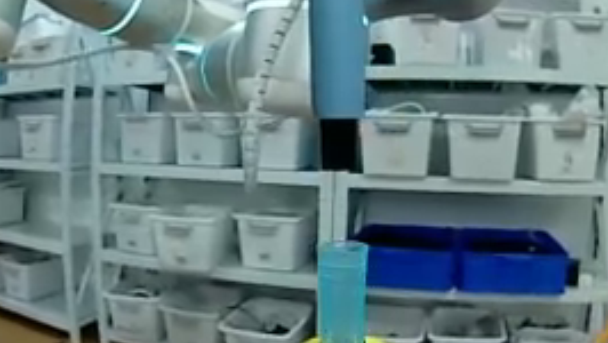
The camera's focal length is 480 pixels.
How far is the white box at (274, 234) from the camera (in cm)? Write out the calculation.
Real size ~ 24.2 cm
Edges: (274, 211), (274, 268)
Size in pixels = 268 - 211 = 57 px
Depth = focal length * real size / size in pixels = 480 * 24.2 / 57 = 203.8 cm
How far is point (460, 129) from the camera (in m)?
1.677
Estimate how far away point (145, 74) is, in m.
2.077
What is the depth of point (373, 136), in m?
1.757
